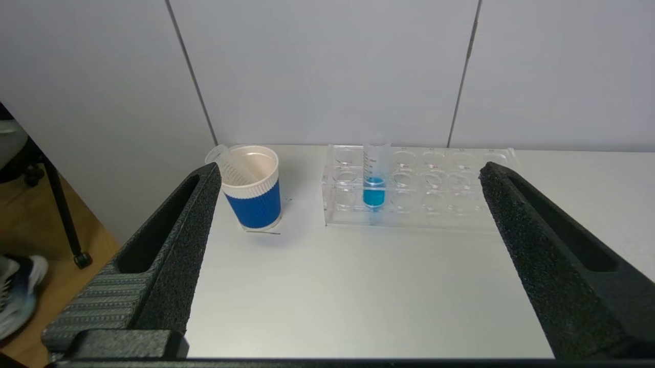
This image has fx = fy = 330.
How far is the blue-and-white paper cup near (253, 191) from me, looking through this camera in m?
It's roughly 0.396 m from the lens.
I need to know which is nearer the camera, the empty tube near (225, 158) or point (186, 128).
The empty tube near (225, 158) sits closer.
Looking at this photo, is point (626, 85) farther from the camera than point (483, 307)? True or false?
true
Given point (200, 304) and point (476, 217), return the one farther from the camera.
Point (476, 217), I'd say.
